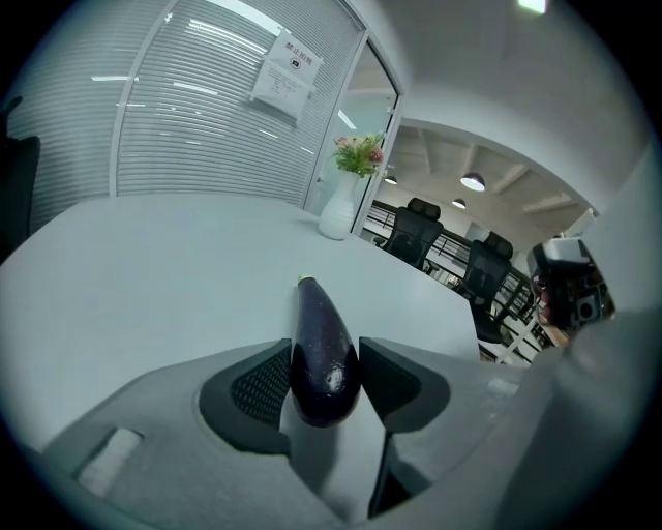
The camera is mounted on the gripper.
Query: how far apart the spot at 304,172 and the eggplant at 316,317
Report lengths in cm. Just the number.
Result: 110.7
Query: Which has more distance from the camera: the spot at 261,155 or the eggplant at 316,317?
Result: spot at 261,155
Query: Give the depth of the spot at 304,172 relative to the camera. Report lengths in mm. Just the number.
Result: 985
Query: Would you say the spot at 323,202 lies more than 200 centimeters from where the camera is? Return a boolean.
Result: False
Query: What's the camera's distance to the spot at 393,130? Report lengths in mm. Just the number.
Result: 1492
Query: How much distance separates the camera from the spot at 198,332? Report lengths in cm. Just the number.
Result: 11.0
